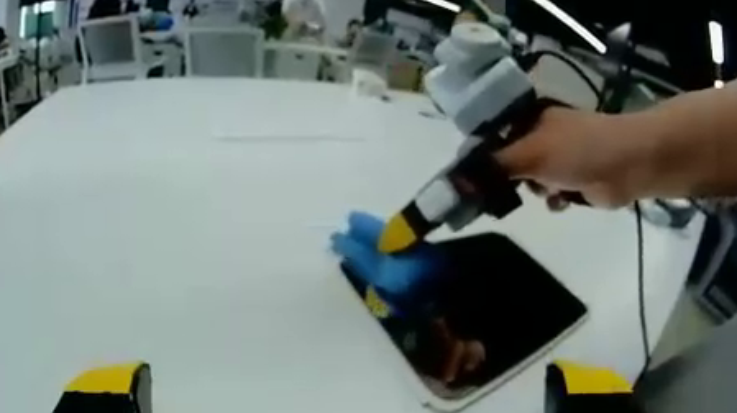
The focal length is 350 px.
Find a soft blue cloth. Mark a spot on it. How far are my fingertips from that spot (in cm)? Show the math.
Where the fingertips would meet: at (332, 349), depth: about 12.4 cm
Soft blue cloth: at (402, 276), depth: about 27.3 cm
Forward = object depth - fingertip depth = 27.3 - 12.4 = 14.9 cm
Right of the fingertips: about 5.4 cm
Down from the fingertips: about -0.1 cm
Distance = sqrt(forward^2 + right^2 + down^2) = sqrt(14.9^2 + 5.4^2 + (-0.1)^2) = 15.8 cm
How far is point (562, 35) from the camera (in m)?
4.483
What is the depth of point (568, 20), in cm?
420.3
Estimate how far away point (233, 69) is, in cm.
170.7
